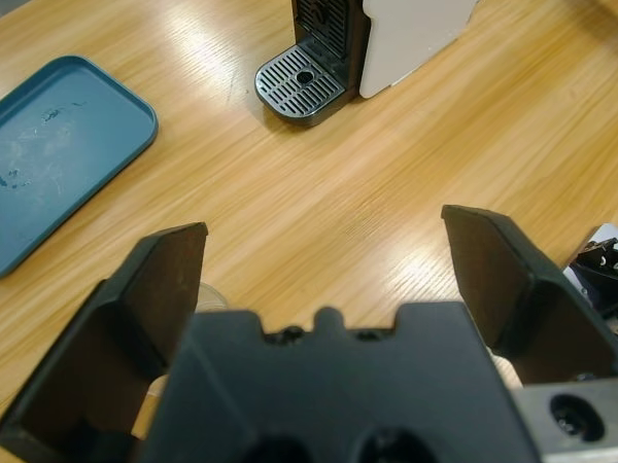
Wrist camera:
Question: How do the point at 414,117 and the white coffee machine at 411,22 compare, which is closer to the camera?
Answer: white coffee machine at 411,22

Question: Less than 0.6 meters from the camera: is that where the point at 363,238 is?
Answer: yes

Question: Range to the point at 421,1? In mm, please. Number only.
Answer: 282

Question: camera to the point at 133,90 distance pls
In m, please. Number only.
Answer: 0.360

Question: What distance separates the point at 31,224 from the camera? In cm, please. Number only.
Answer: 30.4

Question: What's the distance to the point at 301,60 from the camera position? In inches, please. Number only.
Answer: 13.5

